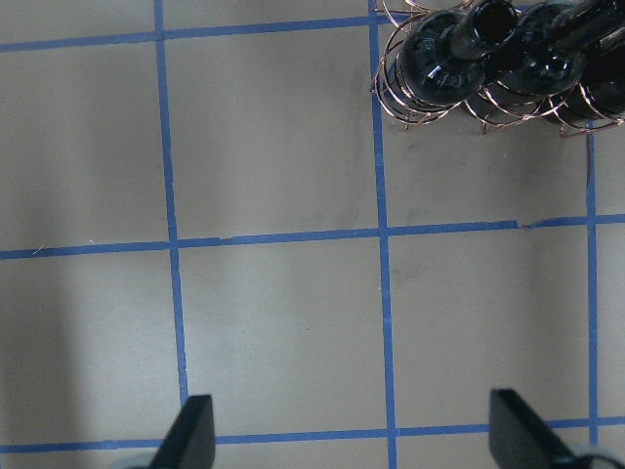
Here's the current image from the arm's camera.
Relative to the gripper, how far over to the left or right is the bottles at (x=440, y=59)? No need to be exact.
8 cm to the right
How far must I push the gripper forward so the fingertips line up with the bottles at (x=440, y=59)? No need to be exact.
about 19 cm
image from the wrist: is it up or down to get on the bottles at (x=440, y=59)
up
